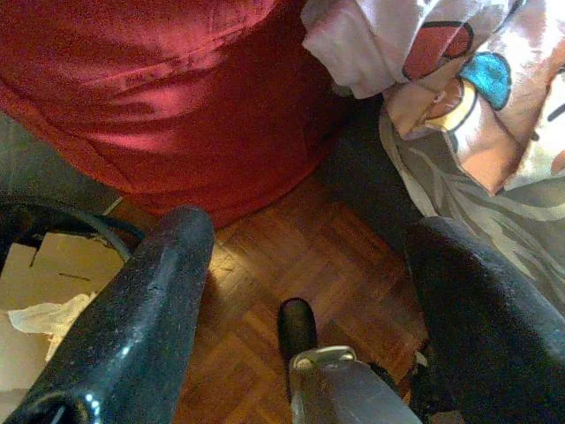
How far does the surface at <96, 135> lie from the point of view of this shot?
The depth is 11.2 inches.

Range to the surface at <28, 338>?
About 20.0 inches.

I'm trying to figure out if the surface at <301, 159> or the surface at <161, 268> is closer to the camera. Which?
The surface at <161, 268> is closer.

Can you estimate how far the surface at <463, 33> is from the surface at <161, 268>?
Roughly 12.5 inches in a straight line.

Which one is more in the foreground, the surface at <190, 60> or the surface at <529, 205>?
The nearer one is the surface at <190, 60>.

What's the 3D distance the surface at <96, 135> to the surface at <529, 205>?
15.7 inches or so.

